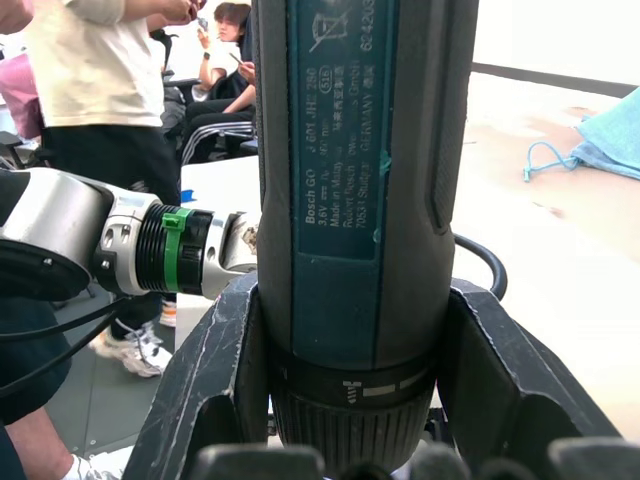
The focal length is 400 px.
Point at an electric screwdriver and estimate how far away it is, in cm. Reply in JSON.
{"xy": [363, 84], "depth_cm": 5.6}
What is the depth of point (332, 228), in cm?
6.1
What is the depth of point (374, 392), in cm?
7.2
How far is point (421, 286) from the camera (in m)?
0.07
